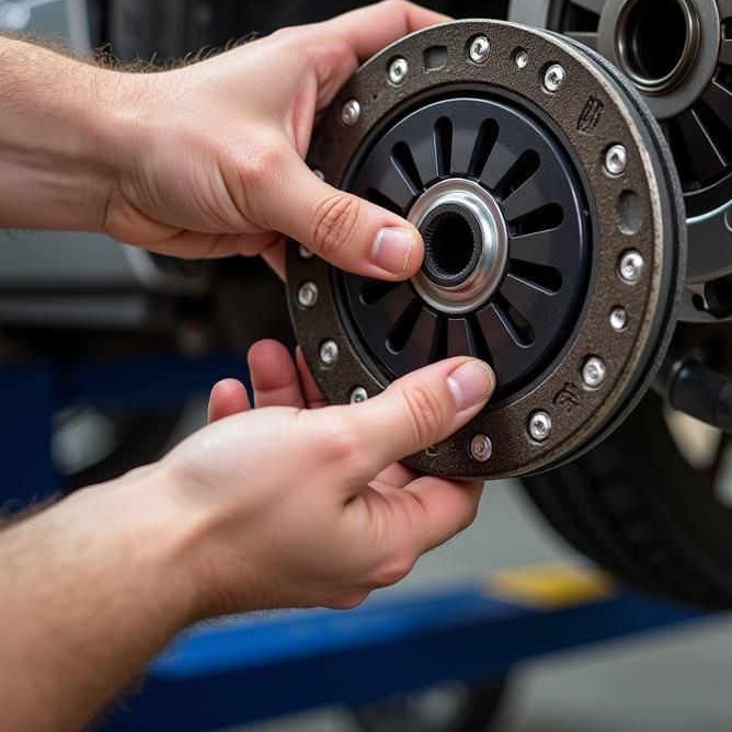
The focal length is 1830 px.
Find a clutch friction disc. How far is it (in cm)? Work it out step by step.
Pixel: (500, 238)
Endpoints: (469, 20), (533, 470)
Size in the image = sqrt((533 - 469)^2 + (470 - 20)^2) = 455 px
Actual size ≈ 18.5 cm
Distance from the camera = focal length * actual size / size in the image = 1830 * 18.5 / 455 = 74.4 cm
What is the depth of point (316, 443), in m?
0.697
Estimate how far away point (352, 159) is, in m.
0.809
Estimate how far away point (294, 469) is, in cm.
69.3
